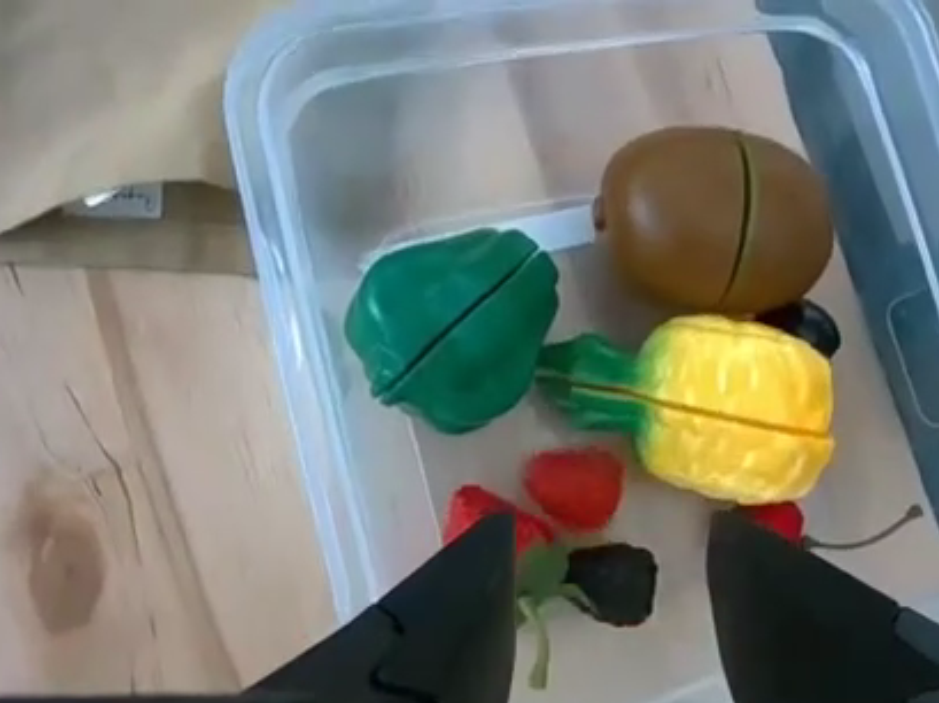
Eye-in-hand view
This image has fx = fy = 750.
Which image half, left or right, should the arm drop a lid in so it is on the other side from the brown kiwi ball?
Left.
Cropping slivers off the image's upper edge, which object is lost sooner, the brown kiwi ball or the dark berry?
The brown kiwi ball.
